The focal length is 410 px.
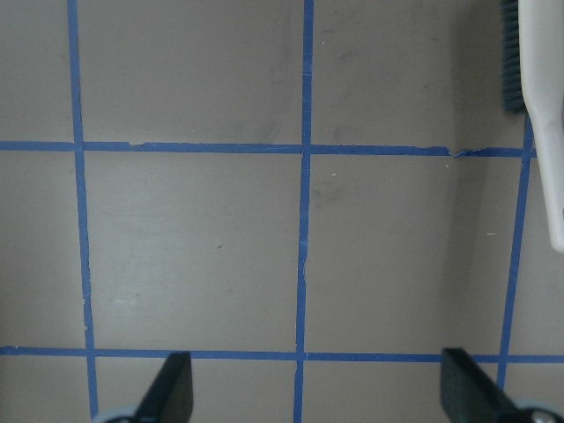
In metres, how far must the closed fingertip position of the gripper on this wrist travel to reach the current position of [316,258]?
0.30

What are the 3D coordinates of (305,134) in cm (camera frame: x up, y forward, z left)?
(8.0, 43.7, -1.9)

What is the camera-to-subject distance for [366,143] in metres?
0.44

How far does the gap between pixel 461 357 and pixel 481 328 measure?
0.39 m

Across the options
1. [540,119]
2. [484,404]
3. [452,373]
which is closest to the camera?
[484,404]

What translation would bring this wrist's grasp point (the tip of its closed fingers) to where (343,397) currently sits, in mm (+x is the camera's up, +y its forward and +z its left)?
(-165, 327, -56)

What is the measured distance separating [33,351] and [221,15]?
439mm

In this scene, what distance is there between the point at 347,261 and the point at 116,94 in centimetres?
30.8

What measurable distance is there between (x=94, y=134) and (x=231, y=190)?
0.518 ft

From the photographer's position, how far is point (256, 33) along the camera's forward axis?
0.42 m

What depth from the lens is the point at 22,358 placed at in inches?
18.94

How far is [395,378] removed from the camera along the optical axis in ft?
1.58

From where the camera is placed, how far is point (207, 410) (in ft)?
1.61

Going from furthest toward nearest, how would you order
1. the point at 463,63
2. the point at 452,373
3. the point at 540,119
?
the point at 463,63 → the point at 540,119 → the point at 452,373

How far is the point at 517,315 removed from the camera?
0.47 meters

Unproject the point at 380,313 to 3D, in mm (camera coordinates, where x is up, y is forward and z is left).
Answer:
(-121, 470, -107)

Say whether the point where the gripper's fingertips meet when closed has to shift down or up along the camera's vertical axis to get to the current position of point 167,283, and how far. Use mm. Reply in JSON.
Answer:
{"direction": "down", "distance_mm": 25}

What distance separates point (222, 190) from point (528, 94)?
12.44 inches

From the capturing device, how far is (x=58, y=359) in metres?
0.48

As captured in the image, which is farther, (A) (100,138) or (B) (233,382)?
(B) (233,382)

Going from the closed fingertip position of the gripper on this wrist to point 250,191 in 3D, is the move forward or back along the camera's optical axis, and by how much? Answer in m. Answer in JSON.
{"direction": "forward", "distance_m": 0.288}

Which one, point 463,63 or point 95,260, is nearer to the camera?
point 463,63

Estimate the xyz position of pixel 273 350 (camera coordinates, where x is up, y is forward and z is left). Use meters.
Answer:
(-0.166, 0.478, 0.016)

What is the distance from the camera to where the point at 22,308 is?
1.544 ft

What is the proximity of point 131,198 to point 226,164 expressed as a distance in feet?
0.37

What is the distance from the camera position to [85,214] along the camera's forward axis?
452 millimetres

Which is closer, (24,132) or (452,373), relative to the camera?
(452,373)
